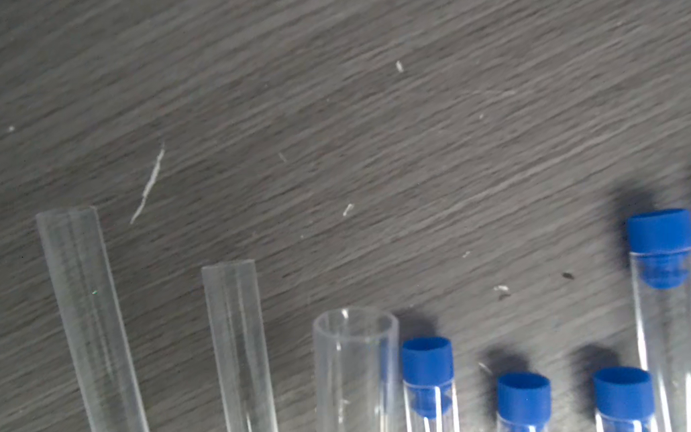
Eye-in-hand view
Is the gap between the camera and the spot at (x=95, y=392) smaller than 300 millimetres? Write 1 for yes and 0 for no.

1

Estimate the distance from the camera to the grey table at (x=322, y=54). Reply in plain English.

It's about 141 millimetres away.

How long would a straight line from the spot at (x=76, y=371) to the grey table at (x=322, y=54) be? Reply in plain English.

The distance is about 121 millimetres.

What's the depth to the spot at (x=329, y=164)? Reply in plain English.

140 millimetres, roughly.

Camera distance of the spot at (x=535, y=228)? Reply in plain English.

Approximately 140 millimetres.

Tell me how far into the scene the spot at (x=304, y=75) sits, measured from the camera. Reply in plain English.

The camera is 141 millimetres from the spot at (x=304, y=75).

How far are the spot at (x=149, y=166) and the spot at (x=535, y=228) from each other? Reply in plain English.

I get 120 millimetres.

